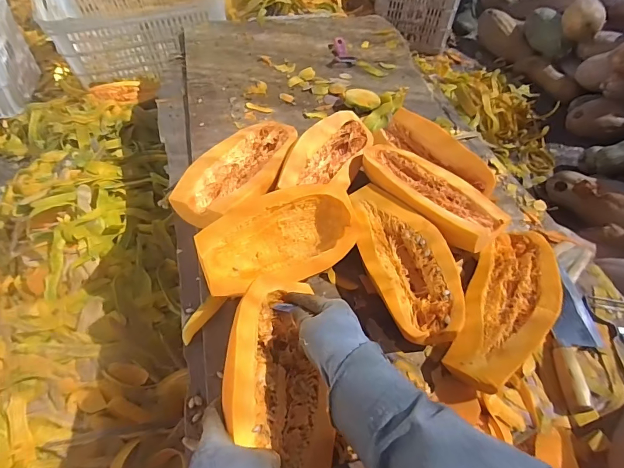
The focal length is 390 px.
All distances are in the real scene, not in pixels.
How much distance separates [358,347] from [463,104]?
87.8cm

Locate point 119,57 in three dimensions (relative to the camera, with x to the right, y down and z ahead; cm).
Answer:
(-56.4, -51.8, 113.0)

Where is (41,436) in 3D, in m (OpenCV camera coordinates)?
(-0.445, 0.332, 0.633)

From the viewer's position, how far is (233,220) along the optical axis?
560 mm

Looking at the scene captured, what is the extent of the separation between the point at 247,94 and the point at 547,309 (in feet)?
2.33

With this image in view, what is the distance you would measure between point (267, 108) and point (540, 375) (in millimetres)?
698

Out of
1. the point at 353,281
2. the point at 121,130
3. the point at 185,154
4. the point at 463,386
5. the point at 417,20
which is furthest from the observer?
the point at 417,20

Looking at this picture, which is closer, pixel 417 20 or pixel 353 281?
pixel 353 281

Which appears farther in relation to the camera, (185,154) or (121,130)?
(121,130)

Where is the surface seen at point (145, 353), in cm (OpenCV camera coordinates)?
(-31.9, 22.9, 73.7)

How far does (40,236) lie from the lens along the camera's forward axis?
75.7cm

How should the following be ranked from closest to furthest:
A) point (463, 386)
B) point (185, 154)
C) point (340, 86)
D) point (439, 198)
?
point (463, 386)
point (439, 198)
point (185, 154)
point (340, 86)

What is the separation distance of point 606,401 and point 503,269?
21.2cm

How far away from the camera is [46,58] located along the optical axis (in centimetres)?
130.2

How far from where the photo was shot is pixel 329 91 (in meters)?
0.90

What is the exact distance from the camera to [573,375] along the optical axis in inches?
20.26

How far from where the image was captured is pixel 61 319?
2.402ft

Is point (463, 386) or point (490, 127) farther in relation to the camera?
point (490, 127)

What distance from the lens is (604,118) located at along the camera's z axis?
3.732 feet

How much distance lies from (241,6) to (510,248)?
1182 millimetres

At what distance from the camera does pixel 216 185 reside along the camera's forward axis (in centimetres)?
62.4

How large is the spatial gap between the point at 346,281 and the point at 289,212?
0.14 meters

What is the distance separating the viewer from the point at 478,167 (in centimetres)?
68.5
